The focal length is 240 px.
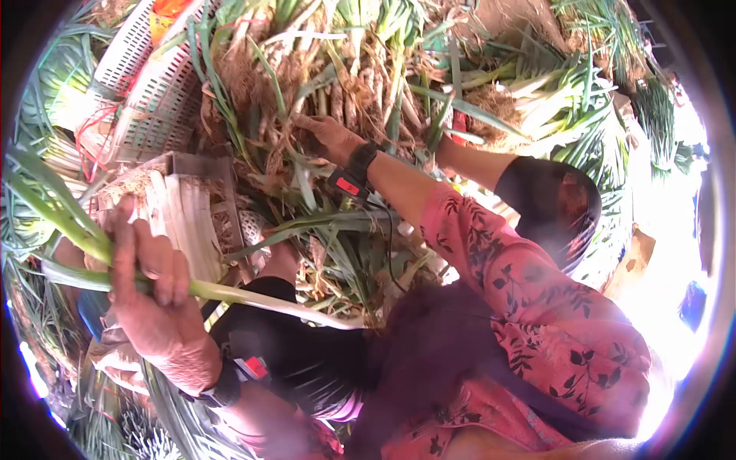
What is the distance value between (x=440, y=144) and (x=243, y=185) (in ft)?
1.822

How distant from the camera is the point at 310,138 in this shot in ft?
1.369

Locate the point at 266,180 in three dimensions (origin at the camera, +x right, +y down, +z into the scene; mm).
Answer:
(-240, -114, 576)

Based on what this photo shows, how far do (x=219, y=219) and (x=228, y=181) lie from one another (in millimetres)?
254

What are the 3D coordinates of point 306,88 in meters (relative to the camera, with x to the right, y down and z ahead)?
(-0.103, -0.267, 0.399)

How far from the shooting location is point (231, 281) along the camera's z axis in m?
0.427

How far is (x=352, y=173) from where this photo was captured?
0.375 m

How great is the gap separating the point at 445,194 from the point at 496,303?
0.151 meters

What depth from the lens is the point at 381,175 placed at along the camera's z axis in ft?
1.151

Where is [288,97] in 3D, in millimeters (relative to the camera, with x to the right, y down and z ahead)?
(-149, -268, 432)

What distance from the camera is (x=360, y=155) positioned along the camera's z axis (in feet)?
1.168

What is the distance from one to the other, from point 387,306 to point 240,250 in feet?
1.204

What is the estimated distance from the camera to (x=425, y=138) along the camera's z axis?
0.559 metres

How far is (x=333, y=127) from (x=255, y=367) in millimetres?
355

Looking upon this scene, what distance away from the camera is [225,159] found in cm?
44.7

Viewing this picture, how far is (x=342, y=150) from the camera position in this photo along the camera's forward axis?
0.376 meters

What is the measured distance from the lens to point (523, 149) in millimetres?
561

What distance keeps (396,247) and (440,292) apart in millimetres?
173
